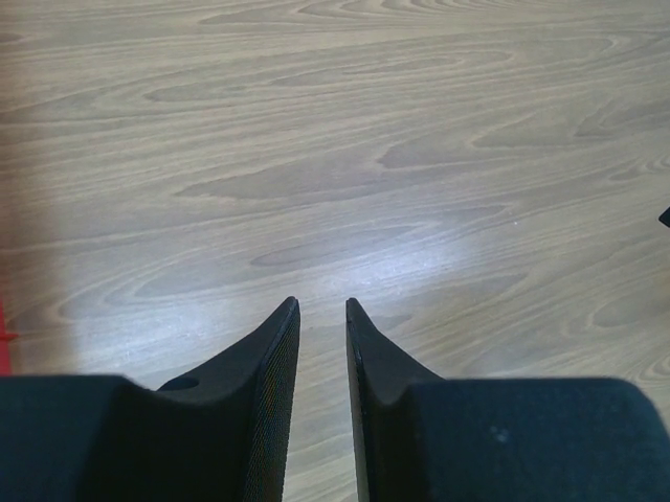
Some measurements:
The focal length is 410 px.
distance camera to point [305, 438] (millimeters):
339
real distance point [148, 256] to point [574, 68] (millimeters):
508
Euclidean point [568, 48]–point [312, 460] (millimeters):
530
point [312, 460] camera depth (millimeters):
337
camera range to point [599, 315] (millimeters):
424
